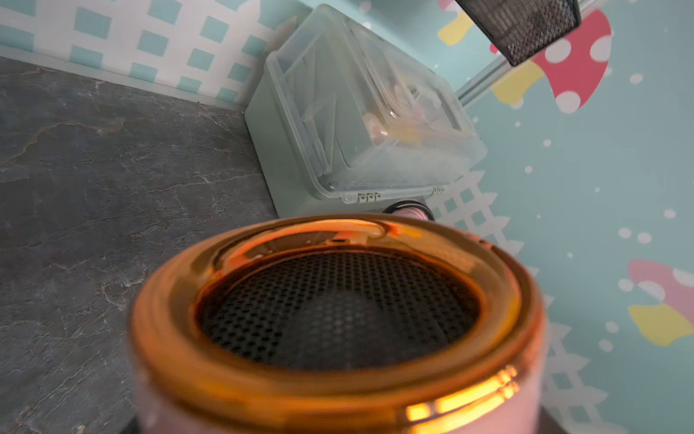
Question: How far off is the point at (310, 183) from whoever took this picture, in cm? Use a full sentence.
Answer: From where the picture was taken, the point at (310, 183) is about 36.2cm away.

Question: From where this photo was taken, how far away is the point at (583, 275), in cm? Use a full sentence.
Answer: In this image, the depth of the point at (583, 275) is roughly 63.9cm.

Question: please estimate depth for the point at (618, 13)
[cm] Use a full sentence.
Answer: From the viewpoint of this photo, the point at (618, 13) is 57.8cm away.

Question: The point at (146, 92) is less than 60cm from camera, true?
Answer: Yes.

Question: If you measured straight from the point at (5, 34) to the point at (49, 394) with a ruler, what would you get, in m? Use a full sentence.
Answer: In the real scene, the point at (5, 34) and the point at (49, 394) are separated by 0.343m, point to point.

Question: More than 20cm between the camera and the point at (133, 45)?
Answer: Yes.

